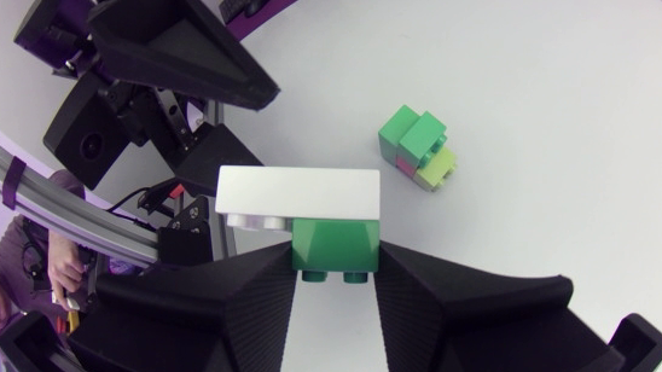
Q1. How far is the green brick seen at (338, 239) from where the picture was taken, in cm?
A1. 10.2 centimetres

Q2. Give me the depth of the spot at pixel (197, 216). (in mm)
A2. 294 millimetres

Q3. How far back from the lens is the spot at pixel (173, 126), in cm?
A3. 14.4 centimetres

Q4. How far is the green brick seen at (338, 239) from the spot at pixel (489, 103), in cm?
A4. 22.6 centimetres

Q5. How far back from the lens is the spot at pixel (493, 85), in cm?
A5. 23.6 centimetres

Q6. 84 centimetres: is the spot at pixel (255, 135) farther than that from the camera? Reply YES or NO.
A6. NO

